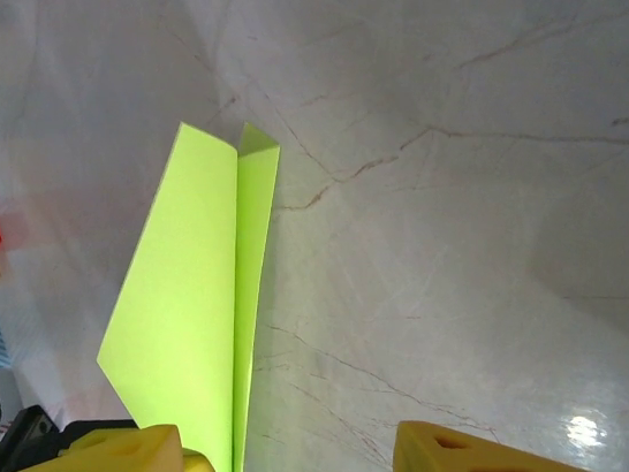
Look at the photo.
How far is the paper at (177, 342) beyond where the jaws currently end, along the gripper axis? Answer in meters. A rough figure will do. approximately 0.07 meters
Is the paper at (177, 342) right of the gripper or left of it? left
